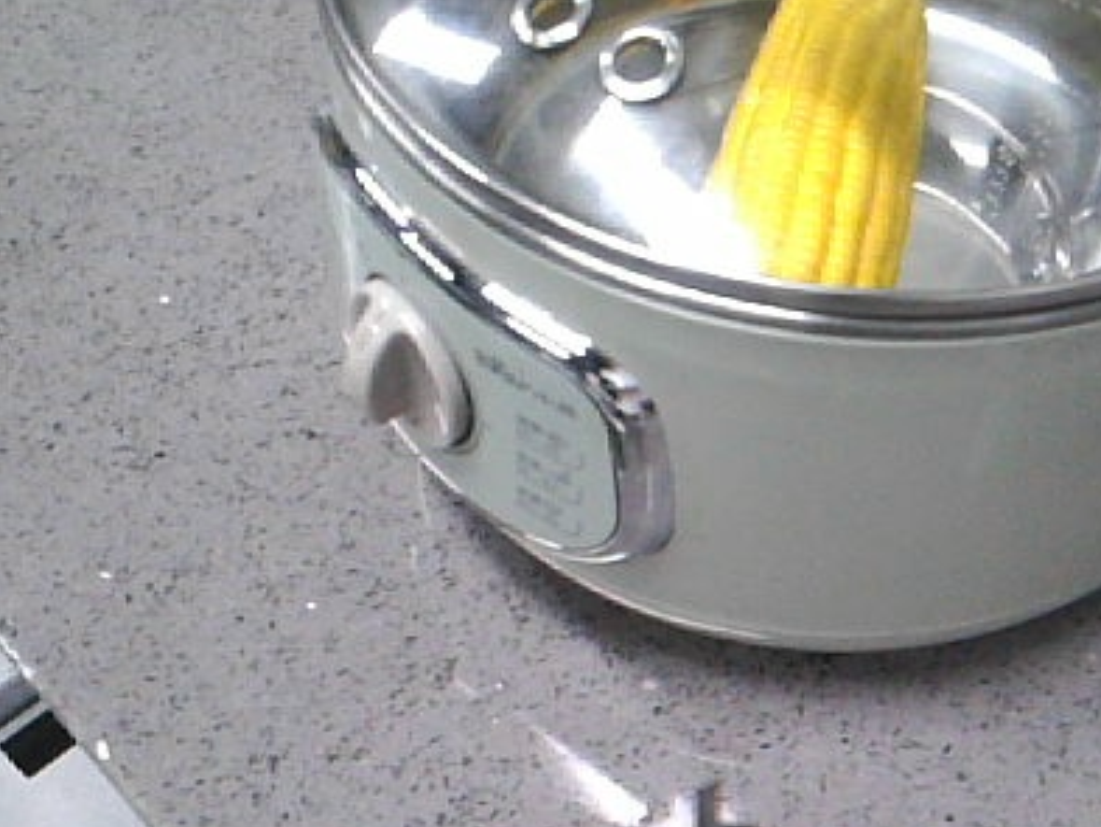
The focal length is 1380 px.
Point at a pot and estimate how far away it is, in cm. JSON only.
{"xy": [746, 455], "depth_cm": 26.6}
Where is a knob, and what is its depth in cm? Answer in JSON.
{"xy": [404, 374], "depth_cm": 29.7}
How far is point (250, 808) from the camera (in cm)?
33.3
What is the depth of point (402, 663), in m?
0.354
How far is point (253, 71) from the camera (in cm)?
47.7
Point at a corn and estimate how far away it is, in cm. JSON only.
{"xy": [816, 169], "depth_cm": 31.8}
